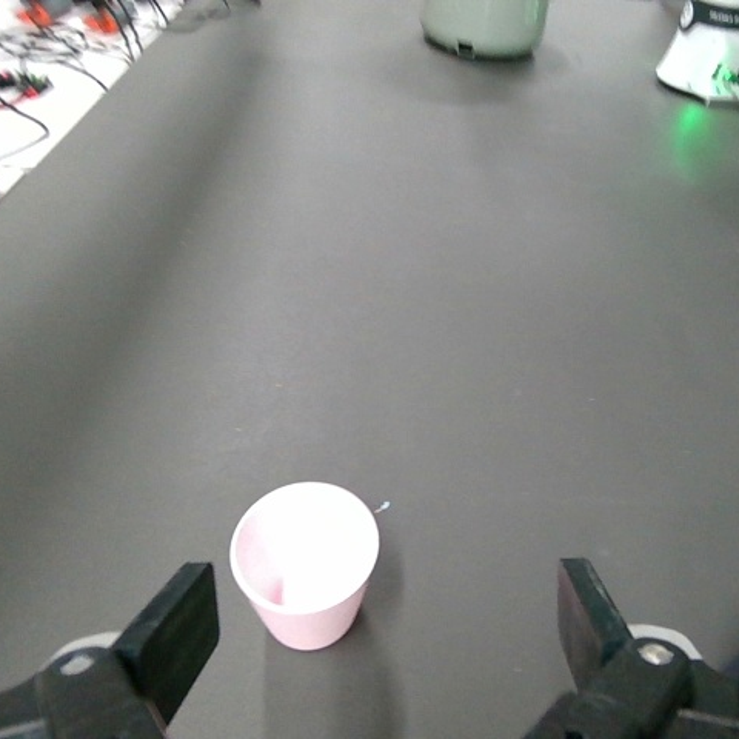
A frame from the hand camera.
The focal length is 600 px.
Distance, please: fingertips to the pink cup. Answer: approx. 8.4 inches
